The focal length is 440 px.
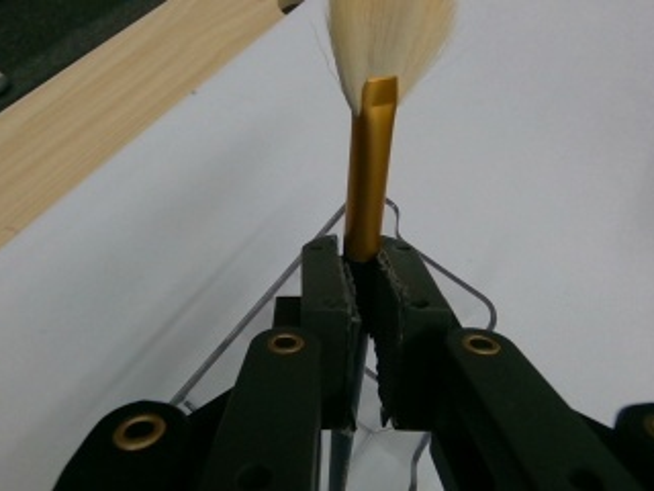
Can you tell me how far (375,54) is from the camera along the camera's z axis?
0.086 meters

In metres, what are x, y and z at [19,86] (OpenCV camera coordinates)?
(-0.788, -0.406, 1.101)

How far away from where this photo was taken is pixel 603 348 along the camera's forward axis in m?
0.241

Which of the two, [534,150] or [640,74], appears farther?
[640,74]

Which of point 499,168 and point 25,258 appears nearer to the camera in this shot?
point 25,258

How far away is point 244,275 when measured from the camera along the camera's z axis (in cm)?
23.5

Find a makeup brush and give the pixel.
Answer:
(370,154)

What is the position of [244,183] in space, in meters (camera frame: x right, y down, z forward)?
(-0.049, -0.037, 0.261)

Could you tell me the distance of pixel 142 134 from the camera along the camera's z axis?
0.268 metres

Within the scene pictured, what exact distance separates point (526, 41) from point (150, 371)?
356mm

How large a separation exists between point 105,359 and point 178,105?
16.2 cm

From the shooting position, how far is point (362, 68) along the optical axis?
0.283 feet

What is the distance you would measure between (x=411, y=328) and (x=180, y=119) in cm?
24.5

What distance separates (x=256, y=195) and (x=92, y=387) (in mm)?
130

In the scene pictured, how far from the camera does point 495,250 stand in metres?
0.261

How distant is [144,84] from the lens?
12.26 inches

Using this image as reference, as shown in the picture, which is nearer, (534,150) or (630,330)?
(630,330)

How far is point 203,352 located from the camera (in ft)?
0.705
